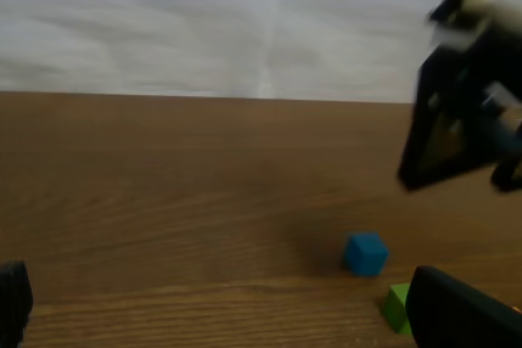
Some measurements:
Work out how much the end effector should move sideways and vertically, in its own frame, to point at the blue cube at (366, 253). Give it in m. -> It's 0.12 meters right and 0.16 meters down in the gripper's frame.
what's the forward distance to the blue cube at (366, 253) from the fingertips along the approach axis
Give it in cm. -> Still 20 centimeters.
